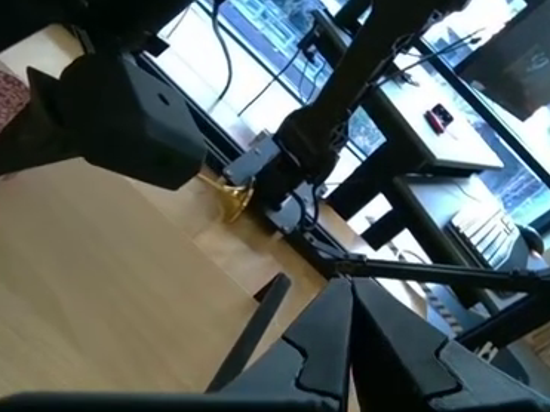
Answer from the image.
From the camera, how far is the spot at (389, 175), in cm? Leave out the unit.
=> 100.8
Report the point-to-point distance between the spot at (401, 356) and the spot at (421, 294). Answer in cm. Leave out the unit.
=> 83.8
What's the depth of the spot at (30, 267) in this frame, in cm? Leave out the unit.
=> 24.9
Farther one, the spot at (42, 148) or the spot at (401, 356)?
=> spot at (42, 148)
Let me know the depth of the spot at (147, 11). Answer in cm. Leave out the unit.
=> 21.6
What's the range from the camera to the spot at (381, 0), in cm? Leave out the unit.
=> 45.3
